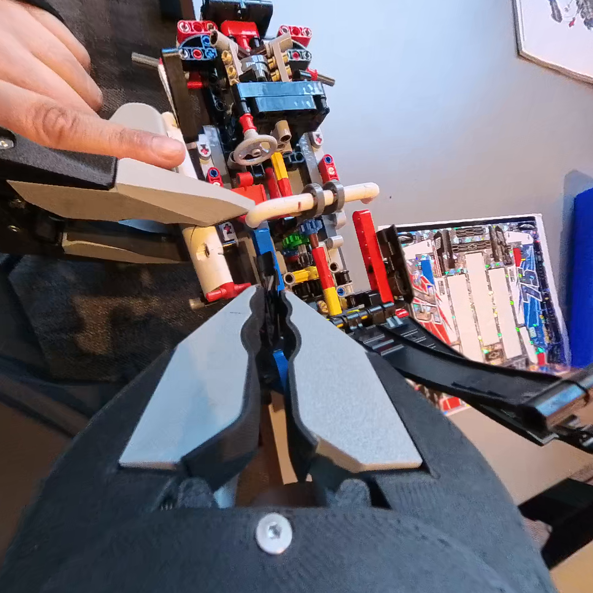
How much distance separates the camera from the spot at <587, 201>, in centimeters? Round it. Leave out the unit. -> 35
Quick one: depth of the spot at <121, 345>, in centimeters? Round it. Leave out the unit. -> 75
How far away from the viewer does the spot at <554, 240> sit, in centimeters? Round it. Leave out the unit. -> 35
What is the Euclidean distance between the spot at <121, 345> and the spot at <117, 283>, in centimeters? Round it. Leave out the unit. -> 16
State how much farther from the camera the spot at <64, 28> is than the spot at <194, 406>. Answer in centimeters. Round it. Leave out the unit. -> 8
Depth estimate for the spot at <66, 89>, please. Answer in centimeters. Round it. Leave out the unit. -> 14
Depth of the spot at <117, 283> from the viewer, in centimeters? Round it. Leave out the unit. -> 77
